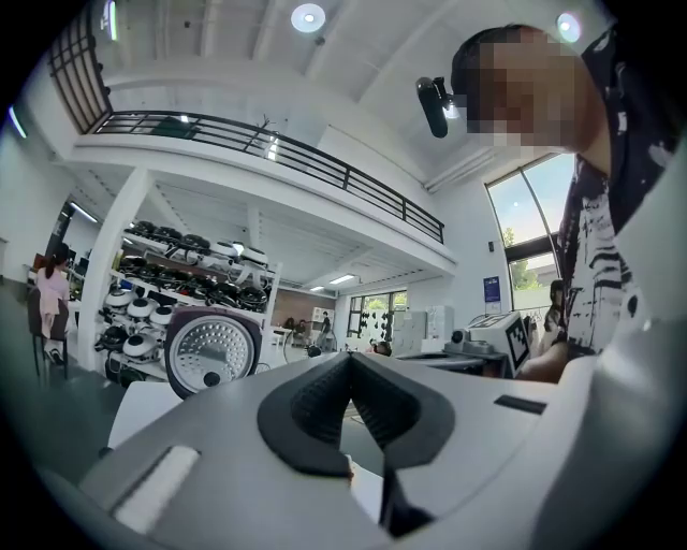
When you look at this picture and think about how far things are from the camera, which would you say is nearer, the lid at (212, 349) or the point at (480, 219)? the lid at (212, 349)
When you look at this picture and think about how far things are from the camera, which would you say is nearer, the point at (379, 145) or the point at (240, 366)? the point at (240, 366)
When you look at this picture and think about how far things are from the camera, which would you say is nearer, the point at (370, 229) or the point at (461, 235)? the point at (370, 229)
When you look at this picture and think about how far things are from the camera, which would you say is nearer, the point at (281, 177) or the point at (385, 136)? the point at (281, 177)
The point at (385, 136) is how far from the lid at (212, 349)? 4.54 m
